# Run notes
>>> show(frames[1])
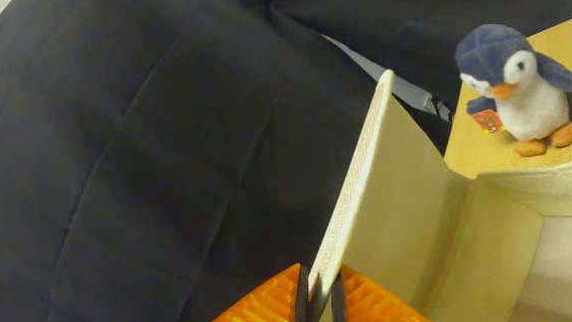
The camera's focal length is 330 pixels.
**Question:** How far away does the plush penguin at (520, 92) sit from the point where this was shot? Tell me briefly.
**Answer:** 13.0 in.

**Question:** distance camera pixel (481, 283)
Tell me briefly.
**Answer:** 11.3 in, roughly.

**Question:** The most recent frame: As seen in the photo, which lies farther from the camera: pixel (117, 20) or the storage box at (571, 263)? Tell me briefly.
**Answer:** The more distant is pixel (117, 20).

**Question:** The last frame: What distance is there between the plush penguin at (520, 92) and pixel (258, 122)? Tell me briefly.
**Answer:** My estimate is 27.0 in.

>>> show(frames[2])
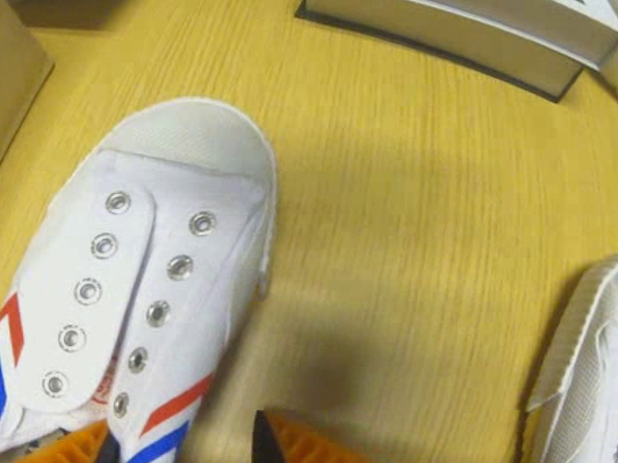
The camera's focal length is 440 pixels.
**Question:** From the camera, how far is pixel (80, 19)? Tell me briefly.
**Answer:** About 9.8 in from the camera.

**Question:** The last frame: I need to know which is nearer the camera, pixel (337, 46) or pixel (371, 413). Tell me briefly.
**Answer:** Pixel (371, 413), I think.

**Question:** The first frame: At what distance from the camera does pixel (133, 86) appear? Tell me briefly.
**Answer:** Close to 31.9 in.

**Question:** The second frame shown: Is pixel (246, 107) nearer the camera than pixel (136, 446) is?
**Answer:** No

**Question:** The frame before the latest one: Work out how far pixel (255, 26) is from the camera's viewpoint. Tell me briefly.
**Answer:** Approximately 36.1 in.

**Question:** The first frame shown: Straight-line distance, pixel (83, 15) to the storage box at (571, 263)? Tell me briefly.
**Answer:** About 49.7 in apart.

